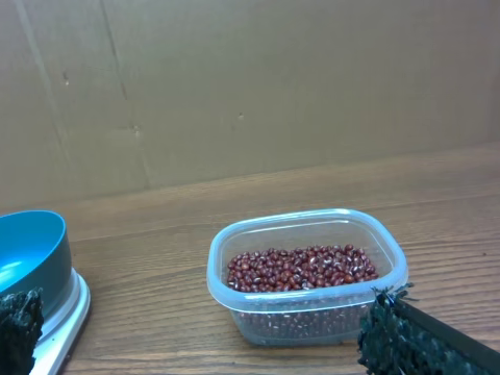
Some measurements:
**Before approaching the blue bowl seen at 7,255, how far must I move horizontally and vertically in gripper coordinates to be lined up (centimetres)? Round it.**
24 centimetres left and 17 centimetres down

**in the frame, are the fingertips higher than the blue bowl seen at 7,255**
no

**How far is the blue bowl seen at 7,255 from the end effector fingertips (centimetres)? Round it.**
38 centimetres

